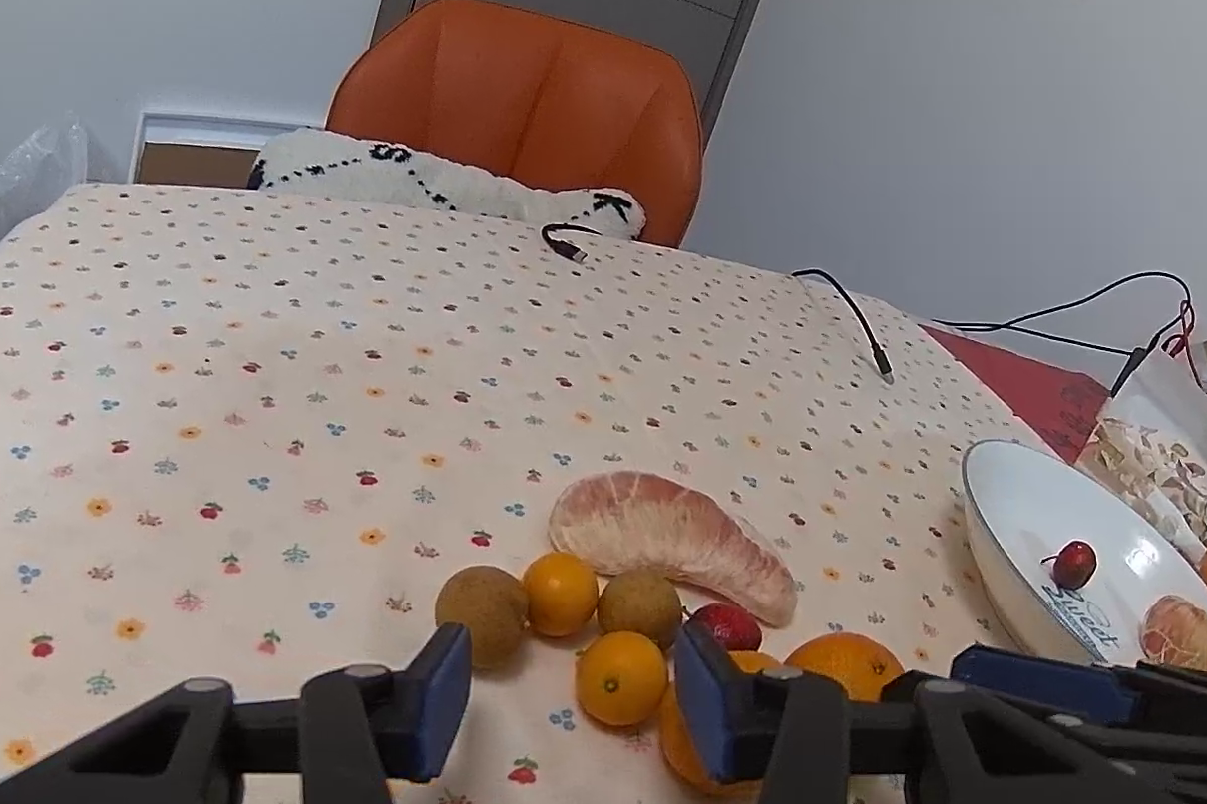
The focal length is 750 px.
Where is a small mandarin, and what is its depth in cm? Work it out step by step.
Position in the image: (620, 678)
Edge pixels: (621, 630), (621, 729)
Size in pixels = 729 − 630 = 99 px
Actual size ≈ 2.6 cm
Depth = focal length × actual size / size in pixels = 750 × 2.6 / 99 = 19.7 cm
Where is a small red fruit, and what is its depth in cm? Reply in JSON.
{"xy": [1073, 560], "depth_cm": 30.8}
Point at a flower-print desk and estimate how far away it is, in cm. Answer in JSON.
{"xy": [206, 396], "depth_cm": 25.1}
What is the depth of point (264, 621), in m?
0.183
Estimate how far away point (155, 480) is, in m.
0.209
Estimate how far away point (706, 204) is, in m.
1.777
